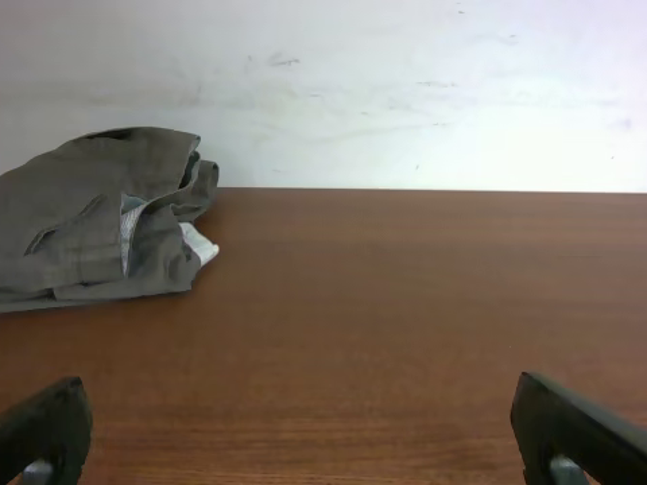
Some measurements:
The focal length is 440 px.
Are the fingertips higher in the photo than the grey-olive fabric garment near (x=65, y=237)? No.
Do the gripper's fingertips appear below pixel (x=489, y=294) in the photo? Yes.
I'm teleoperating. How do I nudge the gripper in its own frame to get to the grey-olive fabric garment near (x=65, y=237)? It's 218 mm left, 97 mm down and 286 mm forward in the gripper's frame.
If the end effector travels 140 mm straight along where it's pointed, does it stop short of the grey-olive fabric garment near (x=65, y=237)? yes
